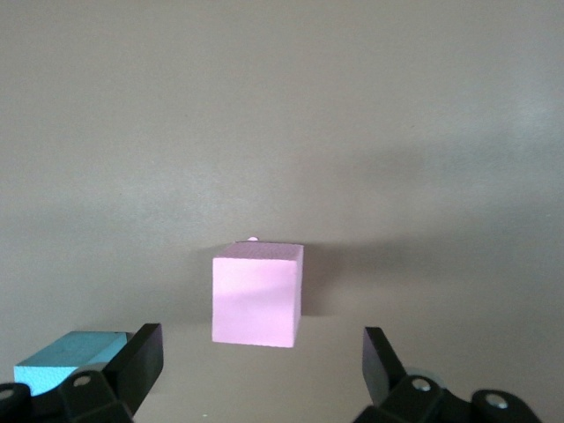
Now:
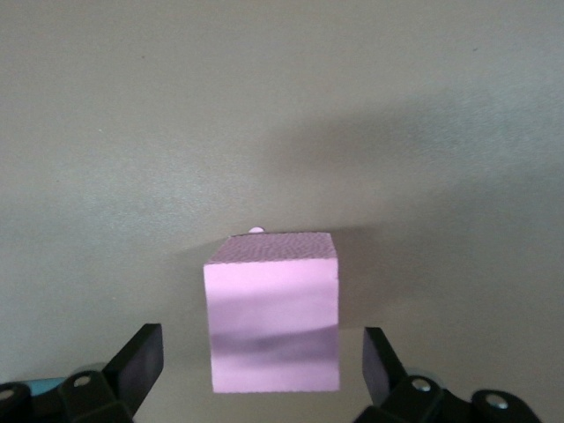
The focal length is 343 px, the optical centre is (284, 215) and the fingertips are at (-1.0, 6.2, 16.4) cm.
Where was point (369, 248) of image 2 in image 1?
[330, 259]
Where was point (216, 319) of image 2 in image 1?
[218, 295]
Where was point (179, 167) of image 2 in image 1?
[203, 191]
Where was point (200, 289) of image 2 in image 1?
[209, 275]
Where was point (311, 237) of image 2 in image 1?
[288, 247]
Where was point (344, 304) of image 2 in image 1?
[305, 296]
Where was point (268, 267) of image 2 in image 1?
[255, 263]
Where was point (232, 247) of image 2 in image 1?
[233, 248]
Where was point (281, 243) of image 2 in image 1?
[267, 249]
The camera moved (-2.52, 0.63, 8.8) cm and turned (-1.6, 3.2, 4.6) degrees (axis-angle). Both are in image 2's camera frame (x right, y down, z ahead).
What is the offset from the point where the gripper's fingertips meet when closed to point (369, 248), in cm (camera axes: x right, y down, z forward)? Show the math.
Same point in image 1: (330, 259)
Lens distortion: small
Without the rotation = (330, 259) rotated by (1.6, -3.2, -4.6) degrees = (313, 246)
Parallax in x = 313 - 369 = -56 px
Pixels from centre = 313 - 284 = 29 px
Depth = (focal length · move right - pixels from centre · move ahead) / parallax = (343 · (-2.52) - 29 · 8.8) / (-56) = (-864.36 - 255.2) / (-56) = -1119.56 / (-56) = 20.0 cm
Right of the camera = (x - centre x) · depth / focal length = (369 - 284) · 20.0 / 343 = 5.0 cm
Down from the camera = (y - centre y) · depth / focal length = (248 - 215) · 20.0 / 343 = 1.9 cm
From the fingertips = (right, down, depth) - fingertips = (5.0, 1.9, 20.0) - (-1.0, 6.2, 16.4) = (6.0, -4.3, 3.6) cm
Would closing now pinch that exact spot? no
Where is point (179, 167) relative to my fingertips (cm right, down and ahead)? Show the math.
Same point in image 1: (203, 191)
Lens distortion: small
Without the rotation = (203, 191) rotated by (1.6, -3.2, -4.6) degrees = (180, 188)
Parallax in y = 188 - 167 = 21 px
Pixels from centre = 188 - 215 = -27 px
Depth = (focal length · move down - pixels from centre · move ahead) / parallax = (343 · 0.63 - (-27) · 8.8) / 21 = (216.09 - (-237.6)) / 21 = 453.69 / 21 = 21.6 cm
Right of the camera = (x - centre x) · depth / focal length = (179 - 284) · 21.6 / 343 = -6.6 cm
Down from the camera = (y - centre y) · depth / focal length = (167 - 215) · 21.6 / 343 = -3.0 cm
From the fingertips = (right, down, depth) - fingertips = (-6.6, -3.0, 21.6) - (-1.0, 6.2, 16.4) = (-5.6, -9.2, 5.2) cm
Would closing now pinch that exact spot? no
